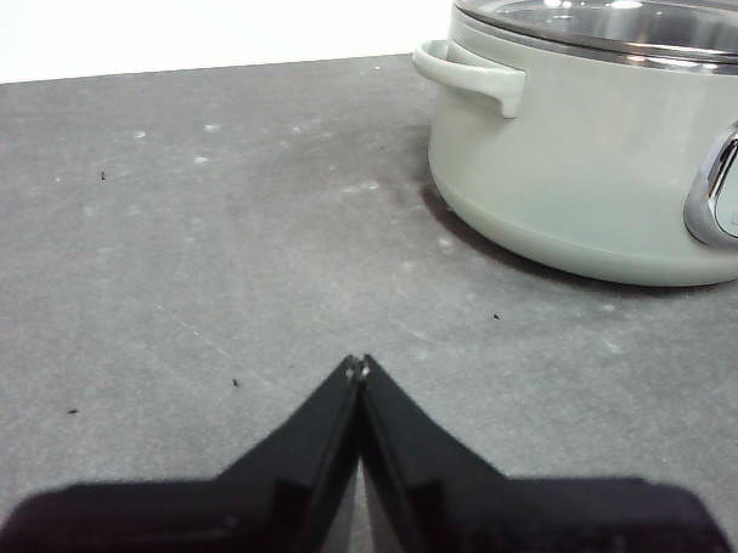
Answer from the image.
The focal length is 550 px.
Please estimate the fingertips' distance from the pot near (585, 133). Reply in plain English.
Around 203 mm, I'd say.
vertical distance from gripper axis to the lid (gripper frame)? Reply in plain English.
You need 102 mm up.
Right or left: which way to slide the gripper toward the lid? Reply in plain English.
Right for the lid.
How far ahead, along the approach direction, is the lid from the gripper fingers? Reply in plain English.
Roughly 343 mm.
